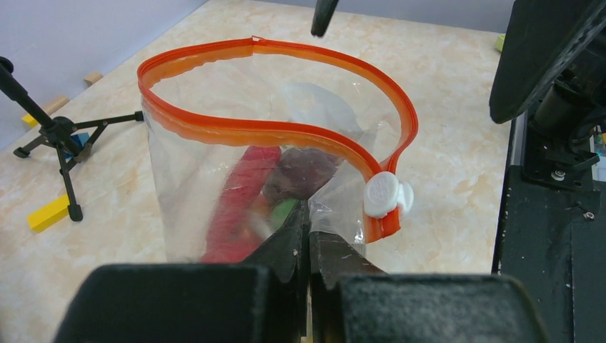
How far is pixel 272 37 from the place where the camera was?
0.635 m

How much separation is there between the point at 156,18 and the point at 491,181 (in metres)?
0.742

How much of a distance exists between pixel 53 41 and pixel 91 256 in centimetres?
42.2

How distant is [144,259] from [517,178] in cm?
45.1

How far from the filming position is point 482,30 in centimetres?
63.1

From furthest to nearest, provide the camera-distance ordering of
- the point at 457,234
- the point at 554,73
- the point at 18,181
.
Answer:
the point at 18,181
the point at 457,234
the point at 554,73

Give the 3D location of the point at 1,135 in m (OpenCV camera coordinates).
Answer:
(-0.511, -0.060, 0.509)

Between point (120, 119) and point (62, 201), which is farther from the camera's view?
point (120, 119)

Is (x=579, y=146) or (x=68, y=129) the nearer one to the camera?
(x=579, y=146)

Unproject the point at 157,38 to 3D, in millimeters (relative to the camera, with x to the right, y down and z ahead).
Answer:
(-333, -296, 679)

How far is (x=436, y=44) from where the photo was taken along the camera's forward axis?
569mm

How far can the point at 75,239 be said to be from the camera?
1.229ft

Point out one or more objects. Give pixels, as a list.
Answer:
- white slider (384, 194)
- zipper (271, 132)
- zip-top bag (214, 179)

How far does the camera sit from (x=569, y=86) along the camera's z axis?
344 millimetres

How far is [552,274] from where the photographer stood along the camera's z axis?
0.299 metres

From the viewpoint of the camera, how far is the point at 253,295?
3.2cm

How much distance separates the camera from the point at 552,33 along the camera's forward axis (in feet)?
0.341

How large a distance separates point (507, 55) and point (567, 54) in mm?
21
